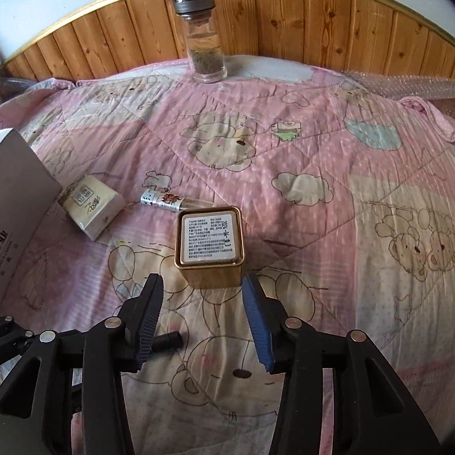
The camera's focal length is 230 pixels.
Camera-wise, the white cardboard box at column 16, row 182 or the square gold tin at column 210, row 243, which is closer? square gold tin
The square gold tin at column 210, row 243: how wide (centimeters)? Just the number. 4.6
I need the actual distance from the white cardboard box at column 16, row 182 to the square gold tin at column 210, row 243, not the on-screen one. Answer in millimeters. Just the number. 248
